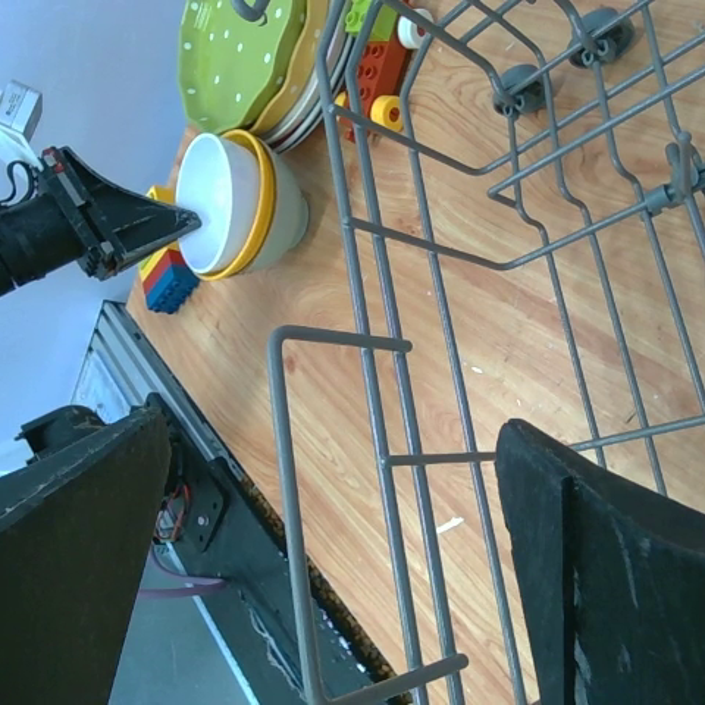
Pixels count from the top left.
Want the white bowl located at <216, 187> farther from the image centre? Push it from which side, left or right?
right
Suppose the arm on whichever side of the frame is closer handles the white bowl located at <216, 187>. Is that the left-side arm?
yes
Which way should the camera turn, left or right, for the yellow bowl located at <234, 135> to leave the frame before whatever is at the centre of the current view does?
right
